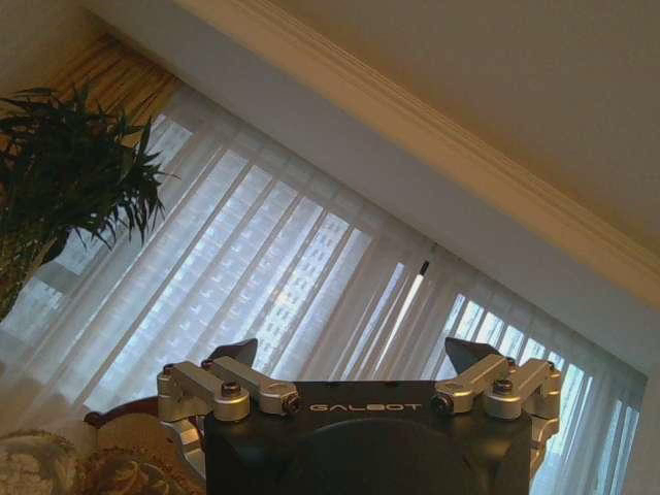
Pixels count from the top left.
Who is nearer to the camera, the surface at [546, 30] or the surface at [233, 282]? Use a full sentence.

From the camera's viewpoint, the closer of the surface at [546, 30] and the surface at [233, 282] is the surface at [546, 30].

Where along the depth axis is the surface at [369, 368], counting from the camera? Use a full sentence.

Measured from the camera, the surface at [369, 368] is 2.42 m away.

Let me know the depth of the surface at [455, 50]. Use a full sentence.

The distance between the camera and the surface at [455, 50] comes out to 1.52 m.

